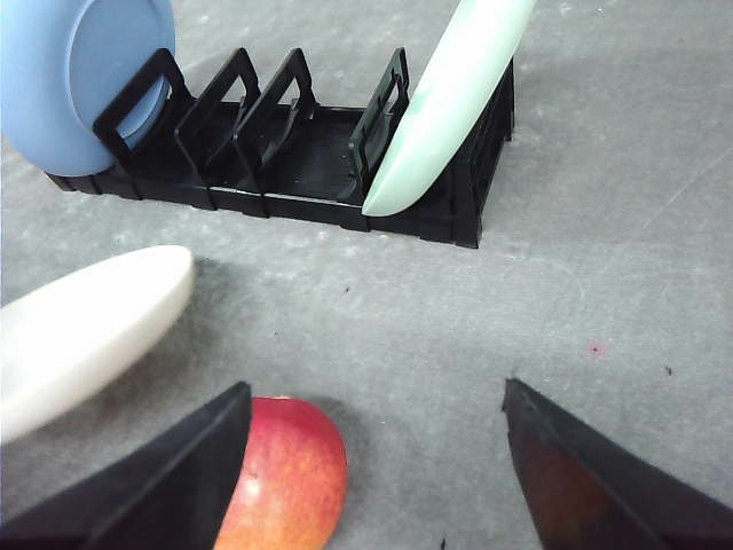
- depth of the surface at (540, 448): 4.0 in
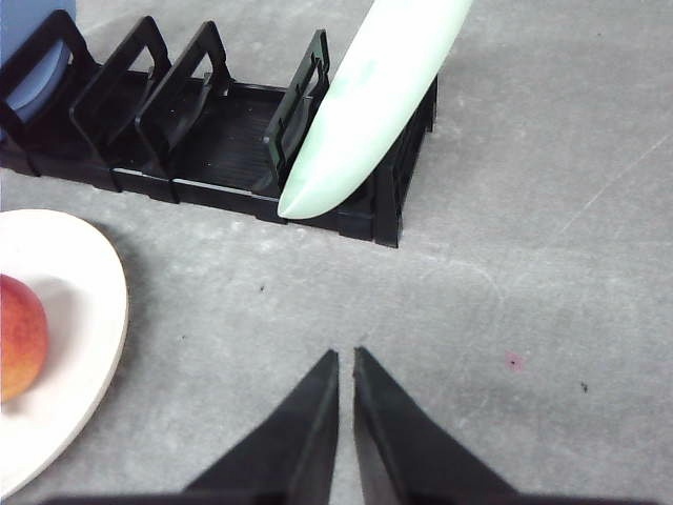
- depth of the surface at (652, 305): 10.6 in
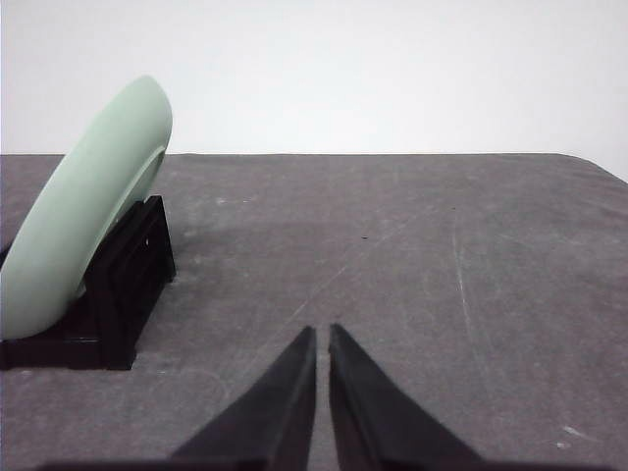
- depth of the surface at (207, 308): 14.1 in
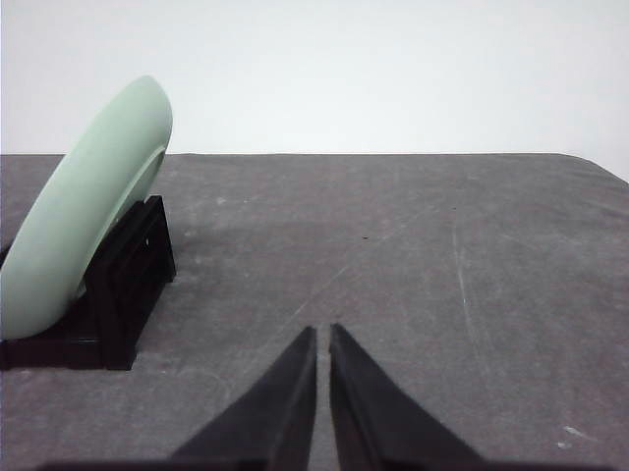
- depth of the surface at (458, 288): 15.1 in
